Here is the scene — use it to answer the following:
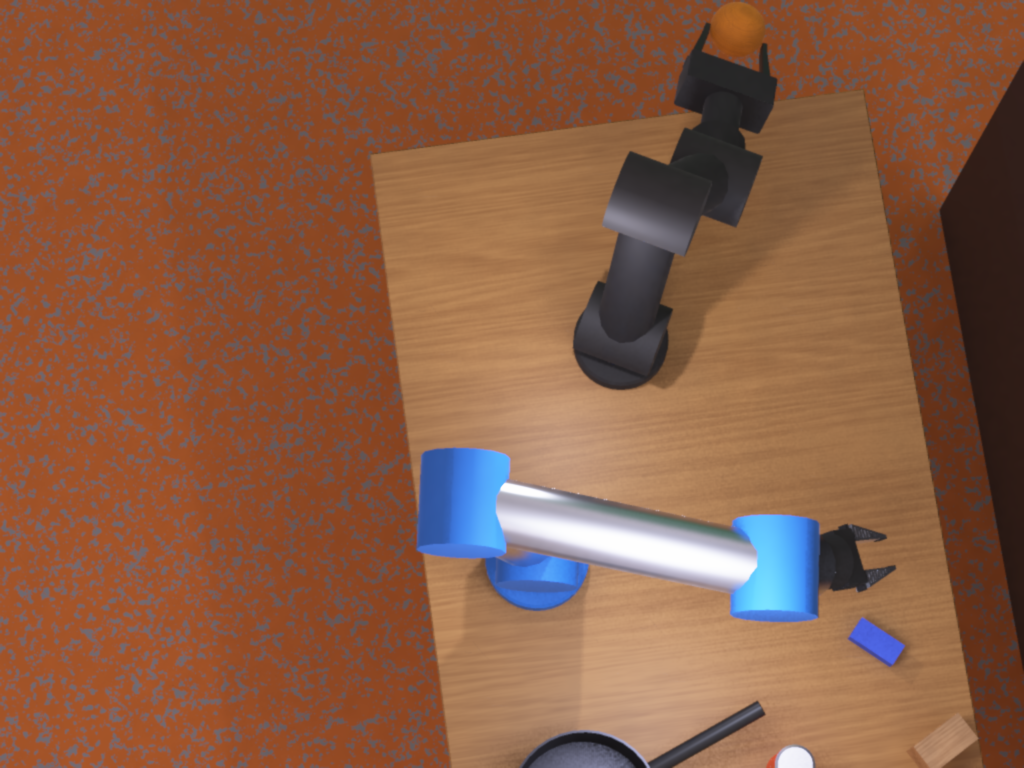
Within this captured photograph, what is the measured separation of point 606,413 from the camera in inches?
143.71

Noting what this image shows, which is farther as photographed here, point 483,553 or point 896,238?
point 896,238

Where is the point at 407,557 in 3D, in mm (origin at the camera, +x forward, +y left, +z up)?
(4360, 175, -290)

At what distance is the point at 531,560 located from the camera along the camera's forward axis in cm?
337.3

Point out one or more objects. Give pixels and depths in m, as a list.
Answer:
- block [876, 642]: 3.551 m

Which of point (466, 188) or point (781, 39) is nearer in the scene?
point (466, 188)

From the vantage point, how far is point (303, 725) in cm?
429.8

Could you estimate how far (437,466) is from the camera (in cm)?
316.5

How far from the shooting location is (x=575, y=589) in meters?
3.562

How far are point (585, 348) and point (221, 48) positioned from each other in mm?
1286

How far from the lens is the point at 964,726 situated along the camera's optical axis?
3.486m

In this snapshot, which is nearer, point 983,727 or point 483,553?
point 483,553

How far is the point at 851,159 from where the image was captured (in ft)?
12.249

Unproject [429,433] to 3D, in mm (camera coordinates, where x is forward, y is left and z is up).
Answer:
(3643, 115, -69)

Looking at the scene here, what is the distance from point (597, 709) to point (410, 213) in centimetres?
75.1

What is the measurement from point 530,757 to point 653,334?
0.591 m

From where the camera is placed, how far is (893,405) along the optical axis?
3653 mm

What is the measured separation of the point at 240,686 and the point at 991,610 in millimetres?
1254
